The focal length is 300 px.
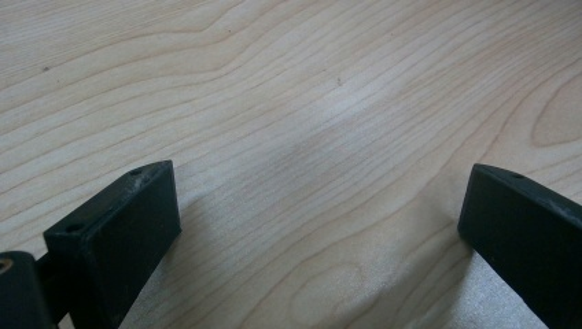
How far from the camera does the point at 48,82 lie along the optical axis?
122mm

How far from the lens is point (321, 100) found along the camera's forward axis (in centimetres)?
11.8

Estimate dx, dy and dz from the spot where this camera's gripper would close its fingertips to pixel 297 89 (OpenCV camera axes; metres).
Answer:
(-0.007, -0.038, 0.007)

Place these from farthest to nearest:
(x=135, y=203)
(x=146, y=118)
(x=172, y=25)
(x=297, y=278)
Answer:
(x=172, y=25)
(x=146, y=118)
(x=297, y=278)
(x=135, y=203)

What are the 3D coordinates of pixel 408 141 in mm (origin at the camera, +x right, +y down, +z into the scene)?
(43, -9, 110)

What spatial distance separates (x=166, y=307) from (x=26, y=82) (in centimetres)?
11.1

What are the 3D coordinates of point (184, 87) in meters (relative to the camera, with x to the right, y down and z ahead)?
(-0.043, -0.032, 0.121)

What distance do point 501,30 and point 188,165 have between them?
149 mm

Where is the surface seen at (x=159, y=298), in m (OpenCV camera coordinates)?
(-0.039, 0.040, 0.088)

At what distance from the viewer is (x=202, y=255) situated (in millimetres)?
93

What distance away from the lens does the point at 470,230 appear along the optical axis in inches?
3.35

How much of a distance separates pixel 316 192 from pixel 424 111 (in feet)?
0.181

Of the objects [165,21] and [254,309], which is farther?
[165,21]

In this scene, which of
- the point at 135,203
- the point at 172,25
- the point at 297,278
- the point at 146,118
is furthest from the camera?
the point at 172,25

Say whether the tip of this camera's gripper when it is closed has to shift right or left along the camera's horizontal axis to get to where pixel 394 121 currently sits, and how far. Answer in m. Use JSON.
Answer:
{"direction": "right", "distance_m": 0.030}

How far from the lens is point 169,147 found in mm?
109

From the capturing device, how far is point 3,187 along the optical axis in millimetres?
103

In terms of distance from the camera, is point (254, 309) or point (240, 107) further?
point (240, 107)

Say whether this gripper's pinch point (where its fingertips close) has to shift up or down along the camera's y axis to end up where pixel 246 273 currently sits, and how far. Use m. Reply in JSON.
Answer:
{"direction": "down", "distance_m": 0.026}

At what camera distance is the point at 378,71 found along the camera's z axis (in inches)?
4.90

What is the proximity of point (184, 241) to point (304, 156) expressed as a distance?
4.9 centimetres

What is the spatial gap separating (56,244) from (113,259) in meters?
0.010

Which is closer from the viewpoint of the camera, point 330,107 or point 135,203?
point 135,203

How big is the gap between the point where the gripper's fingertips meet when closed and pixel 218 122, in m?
0.044

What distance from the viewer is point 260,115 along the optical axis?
11.5 centimetres

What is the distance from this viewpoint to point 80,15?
13.9 centimetres

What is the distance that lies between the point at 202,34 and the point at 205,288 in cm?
10.6
